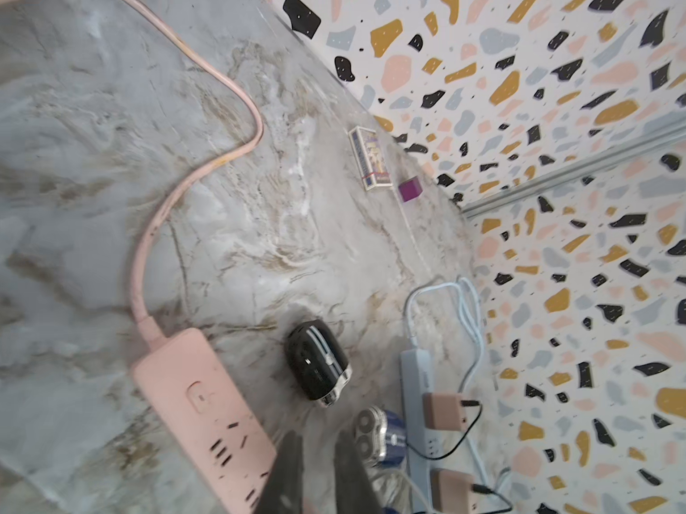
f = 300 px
Input: Estimate the left/right move needed to align the gripper with the pink power strip near (187, 384).
Output: Left: 80 millimeters.
Input: Estimate depth: the pink power strip near (187, 384).
Output: 182 millimeters.
